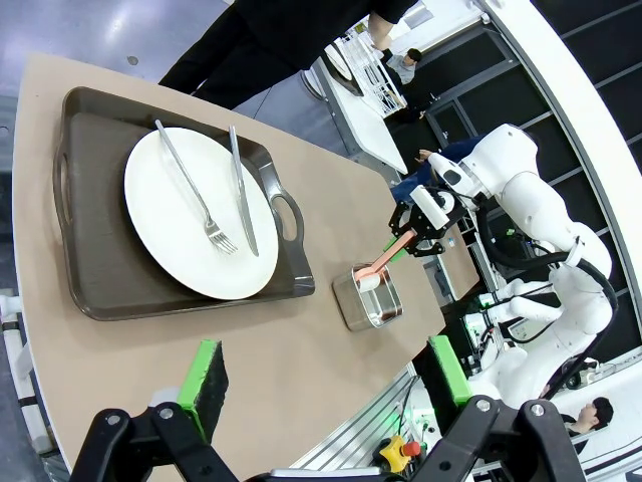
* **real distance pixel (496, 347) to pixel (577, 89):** 322.0 cm
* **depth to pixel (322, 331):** 60.0 cm
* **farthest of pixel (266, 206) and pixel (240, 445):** Pixel (266, 206)
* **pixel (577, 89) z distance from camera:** 321.6 cm
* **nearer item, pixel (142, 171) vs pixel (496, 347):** Pixel (142, 171)
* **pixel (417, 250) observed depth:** 68.2 cm
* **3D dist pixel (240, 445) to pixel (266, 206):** 35.6 cm
